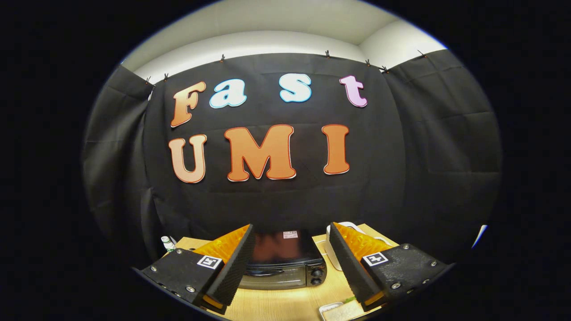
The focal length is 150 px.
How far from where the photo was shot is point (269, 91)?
704 millimetres

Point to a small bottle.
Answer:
(168,243)

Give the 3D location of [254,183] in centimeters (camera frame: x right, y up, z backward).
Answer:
(-17.4, -9.9, -70.2)

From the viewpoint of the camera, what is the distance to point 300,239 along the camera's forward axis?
0.408 meters

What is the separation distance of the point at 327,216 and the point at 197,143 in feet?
2.798

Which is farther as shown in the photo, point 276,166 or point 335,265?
point 276,166

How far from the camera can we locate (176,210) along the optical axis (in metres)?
0.716

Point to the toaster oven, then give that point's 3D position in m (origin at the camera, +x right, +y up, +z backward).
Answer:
[285,267], at (-0.010, -0.277, -0.268)

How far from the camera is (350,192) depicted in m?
0.753

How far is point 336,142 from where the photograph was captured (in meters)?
0.738

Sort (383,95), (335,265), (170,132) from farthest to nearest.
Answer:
(383,95)
(170,132)
(335,265)

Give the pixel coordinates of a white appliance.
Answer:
(330, 250)

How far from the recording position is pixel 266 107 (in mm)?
703

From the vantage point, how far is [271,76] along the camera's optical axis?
70.4cm

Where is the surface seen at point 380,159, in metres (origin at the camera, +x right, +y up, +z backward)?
(0.550, 0.050, -0.768)

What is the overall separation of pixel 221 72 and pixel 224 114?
0.383 metres

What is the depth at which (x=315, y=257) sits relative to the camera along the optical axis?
0.301 m

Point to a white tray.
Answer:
(324, 309)

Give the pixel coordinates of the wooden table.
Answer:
[285,303]

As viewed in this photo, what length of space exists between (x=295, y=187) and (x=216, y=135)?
0.517m

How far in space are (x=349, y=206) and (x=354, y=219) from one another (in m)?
0.112
